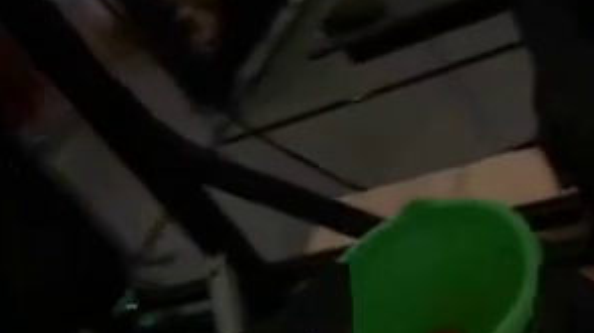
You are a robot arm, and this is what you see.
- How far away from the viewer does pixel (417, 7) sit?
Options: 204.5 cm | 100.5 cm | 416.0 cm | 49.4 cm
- 100.5 cm
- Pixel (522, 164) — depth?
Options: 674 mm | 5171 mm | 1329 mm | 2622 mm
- 674 mm
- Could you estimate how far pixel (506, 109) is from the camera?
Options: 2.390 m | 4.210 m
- 2.390 m
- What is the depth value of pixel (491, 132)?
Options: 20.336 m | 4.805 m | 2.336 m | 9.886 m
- 2.336 m
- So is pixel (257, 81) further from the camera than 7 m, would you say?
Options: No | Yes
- No
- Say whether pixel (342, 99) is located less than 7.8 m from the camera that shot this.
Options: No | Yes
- Yes
